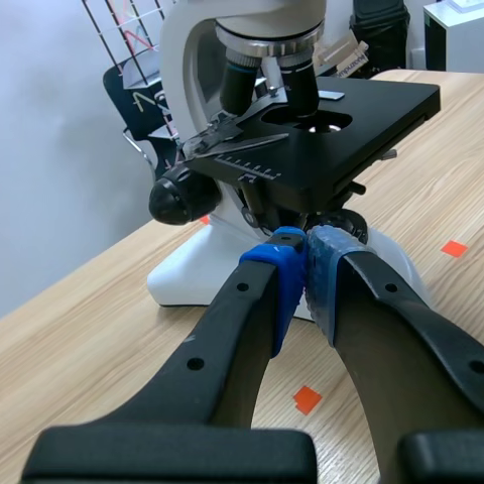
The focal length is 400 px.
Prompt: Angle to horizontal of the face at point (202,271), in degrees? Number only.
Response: 29

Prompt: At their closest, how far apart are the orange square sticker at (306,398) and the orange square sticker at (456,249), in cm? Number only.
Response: 19

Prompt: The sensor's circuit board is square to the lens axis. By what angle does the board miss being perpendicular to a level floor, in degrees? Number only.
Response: 36

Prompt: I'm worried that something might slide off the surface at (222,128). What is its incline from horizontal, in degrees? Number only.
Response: 7

